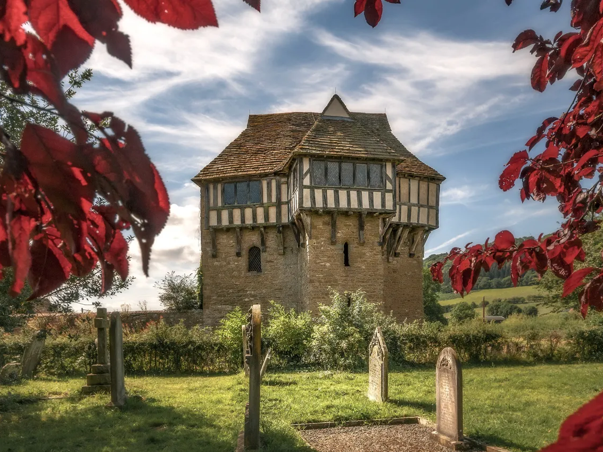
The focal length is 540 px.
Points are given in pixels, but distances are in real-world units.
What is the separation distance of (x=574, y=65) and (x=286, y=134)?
21.8 m

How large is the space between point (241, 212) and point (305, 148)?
458 centimetres

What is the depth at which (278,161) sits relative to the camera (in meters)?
21.3

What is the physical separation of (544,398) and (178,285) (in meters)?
18.6

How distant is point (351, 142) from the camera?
63.2ft

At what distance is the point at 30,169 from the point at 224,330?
54.6 ft

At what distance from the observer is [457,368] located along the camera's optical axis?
25.8 ft

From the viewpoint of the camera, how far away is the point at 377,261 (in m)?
19.7

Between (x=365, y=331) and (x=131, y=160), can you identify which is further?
(x=365, y=331)

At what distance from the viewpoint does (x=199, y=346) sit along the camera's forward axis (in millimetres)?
15679

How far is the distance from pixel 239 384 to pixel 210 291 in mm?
9858

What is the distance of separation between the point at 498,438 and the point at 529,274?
1927 inches

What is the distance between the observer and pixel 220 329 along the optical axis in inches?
691

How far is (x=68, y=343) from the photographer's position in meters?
15.1

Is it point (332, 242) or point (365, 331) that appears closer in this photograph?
point (365, 331)

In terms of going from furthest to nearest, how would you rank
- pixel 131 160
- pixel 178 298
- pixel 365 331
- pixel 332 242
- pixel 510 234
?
pixel 178 298 → pixel 332 242 → pixel 365 331 → pixel 510 234 → pixel 131 160

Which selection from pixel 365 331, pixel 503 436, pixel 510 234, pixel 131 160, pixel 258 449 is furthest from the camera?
pixel 365 331

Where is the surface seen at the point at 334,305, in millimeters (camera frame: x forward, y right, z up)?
(16219, 1002, -2410)

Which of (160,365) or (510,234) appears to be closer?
(510,234)

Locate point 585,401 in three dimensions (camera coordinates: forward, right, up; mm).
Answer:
(10574, 5659, -3491)

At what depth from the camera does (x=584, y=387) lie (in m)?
12.2

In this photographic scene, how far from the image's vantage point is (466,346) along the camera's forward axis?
1682 centimetres

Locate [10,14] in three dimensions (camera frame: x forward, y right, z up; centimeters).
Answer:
(71, -38, 28)
